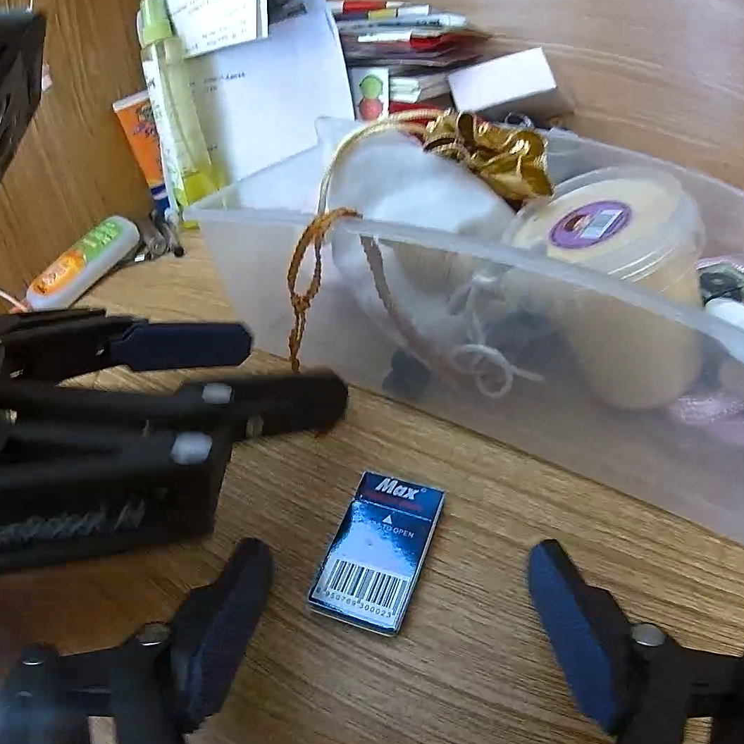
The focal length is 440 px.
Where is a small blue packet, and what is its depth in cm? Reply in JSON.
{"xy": [375, 559], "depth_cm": 12.1}
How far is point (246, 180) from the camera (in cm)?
15.7
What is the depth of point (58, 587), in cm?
12.3
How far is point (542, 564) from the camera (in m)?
0.103
